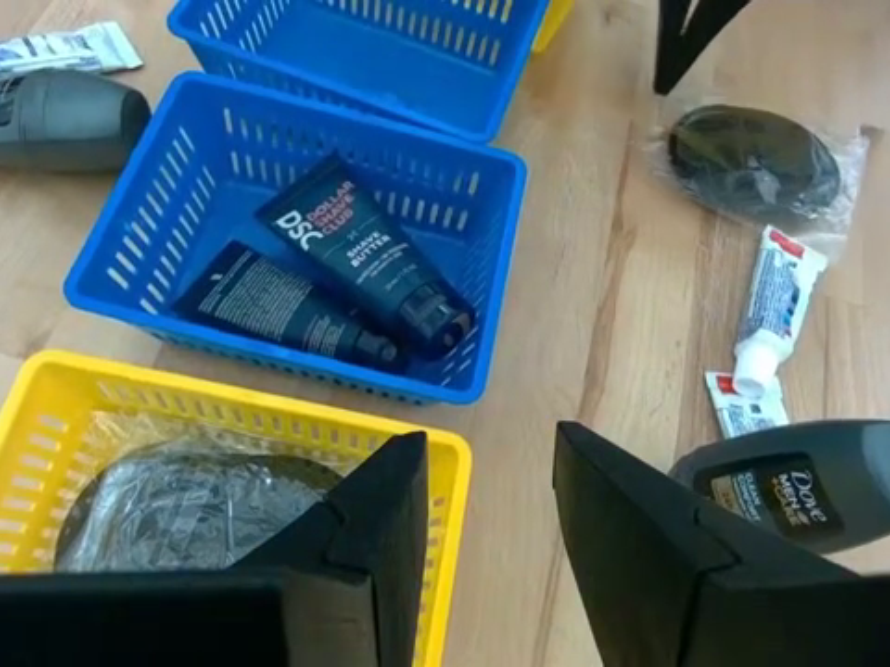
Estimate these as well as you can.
Prompt: Distance of the yellow tray near (2,465) from the lens? Measure in millimetres. No need to be exact. Answer in JSON.
Response: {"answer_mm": 188}

Prompt: The yellow tray near (2,465), left of the hand or right of it? Answer in JSON.
Response: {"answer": "left"}

